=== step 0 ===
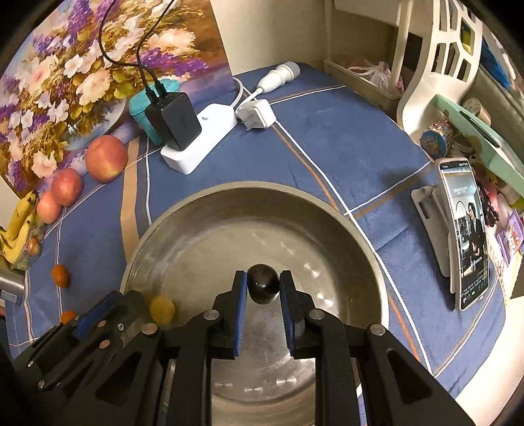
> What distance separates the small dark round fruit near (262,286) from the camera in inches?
4.6
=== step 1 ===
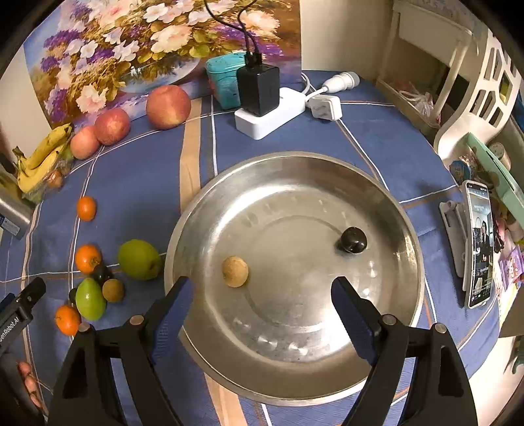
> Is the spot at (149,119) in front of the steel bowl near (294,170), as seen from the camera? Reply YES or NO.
NO
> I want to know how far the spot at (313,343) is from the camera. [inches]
5.9
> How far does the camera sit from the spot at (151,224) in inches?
8.1
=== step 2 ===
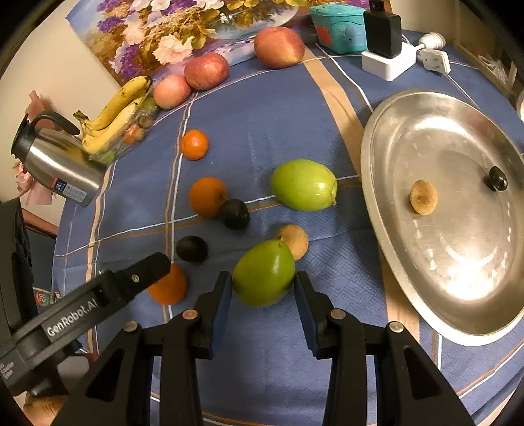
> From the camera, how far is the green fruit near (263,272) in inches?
4.3
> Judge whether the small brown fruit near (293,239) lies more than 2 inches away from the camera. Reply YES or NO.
YES
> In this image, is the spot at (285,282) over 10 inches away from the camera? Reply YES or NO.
NO
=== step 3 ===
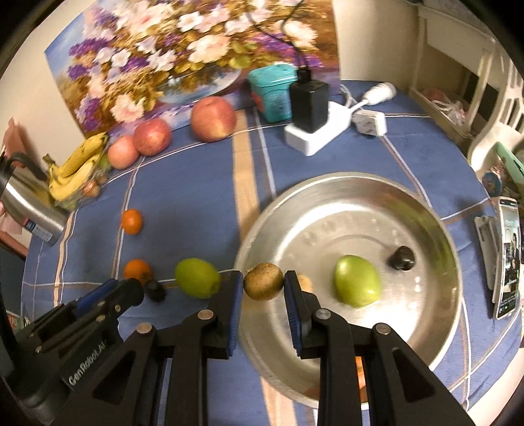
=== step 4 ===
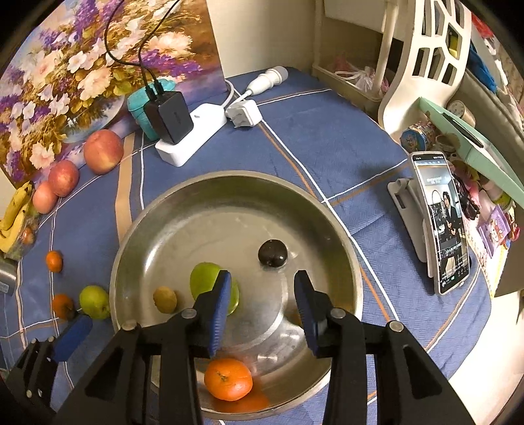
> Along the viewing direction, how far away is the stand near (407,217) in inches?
7.7
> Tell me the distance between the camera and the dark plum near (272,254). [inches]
6.8
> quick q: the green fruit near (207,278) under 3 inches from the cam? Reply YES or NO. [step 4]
NO
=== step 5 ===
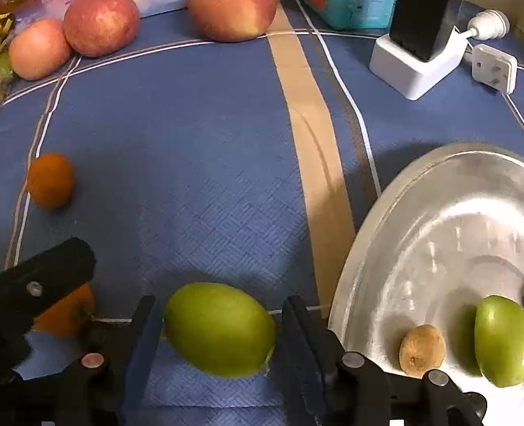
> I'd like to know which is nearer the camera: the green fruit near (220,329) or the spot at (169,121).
green fruit near (220,329)
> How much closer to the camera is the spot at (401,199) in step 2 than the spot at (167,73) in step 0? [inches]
4.5
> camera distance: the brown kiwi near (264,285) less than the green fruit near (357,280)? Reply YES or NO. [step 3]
YES
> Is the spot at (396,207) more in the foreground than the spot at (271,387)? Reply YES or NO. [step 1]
NO
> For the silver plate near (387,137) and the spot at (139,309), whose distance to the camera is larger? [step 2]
spot at (139,309)
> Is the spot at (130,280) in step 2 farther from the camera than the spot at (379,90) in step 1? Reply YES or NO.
NO
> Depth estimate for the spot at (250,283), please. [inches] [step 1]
7.0
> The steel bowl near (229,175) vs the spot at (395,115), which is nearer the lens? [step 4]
steel bowl near (229,175)
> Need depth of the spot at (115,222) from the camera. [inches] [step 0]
8.6
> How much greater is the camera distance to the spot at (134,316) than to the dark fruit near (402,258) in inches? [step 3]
1.4
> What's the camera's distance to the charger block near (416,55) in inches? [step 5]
7.2
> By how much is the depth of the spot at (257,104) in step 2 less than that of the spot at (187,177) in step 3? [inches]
2.4
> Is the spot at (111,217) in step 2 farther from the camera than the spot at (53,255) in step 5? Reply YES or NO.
YES
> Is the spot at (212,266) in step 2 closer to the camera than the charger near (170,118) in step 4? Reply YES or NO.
YES
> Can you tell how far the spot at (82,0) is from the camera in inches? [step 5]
7.8
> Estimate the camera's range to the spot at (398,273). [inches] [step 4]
6.8
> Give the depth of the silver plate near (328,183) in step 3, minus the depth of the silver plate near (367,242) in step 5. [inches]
3.1
